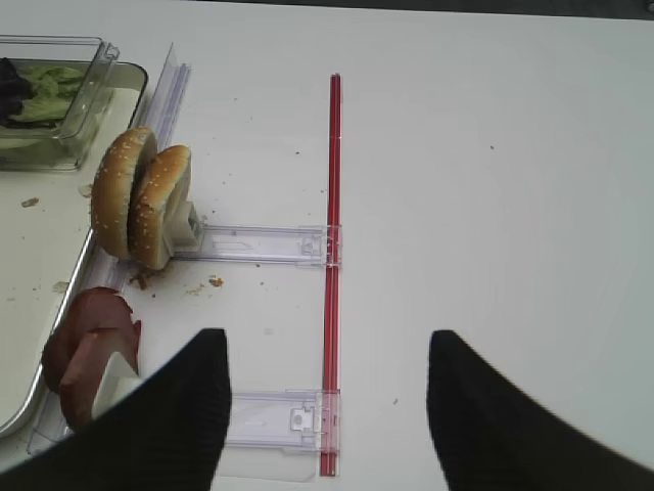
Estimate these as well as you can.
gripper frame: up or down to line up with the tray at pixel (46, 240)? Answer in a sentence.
In the tool frame, the vertical direction toward the tray at pixel (46, 240) is down.
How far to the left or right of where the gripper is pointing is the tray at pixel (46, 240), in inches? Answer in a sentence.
Compared with the fingertips, the tray at pixel (46, 240) sits off to the side by 8.8in to the left.
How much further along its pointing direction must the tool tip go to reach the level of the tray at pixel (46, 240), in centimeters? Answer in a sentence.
For the fingertips to be even with the tray at pixel (46, 240), the arm must advance 27.2cm.
